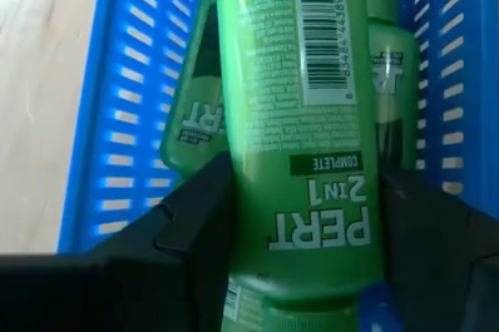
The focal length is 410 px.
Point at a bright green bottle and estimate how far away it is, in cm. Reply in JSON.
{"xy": [294, 80], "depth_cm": 8.8}
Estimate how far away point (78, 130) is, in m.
0.115
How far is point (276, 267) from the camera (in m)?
0.084
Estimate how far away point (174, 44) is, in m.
0.153
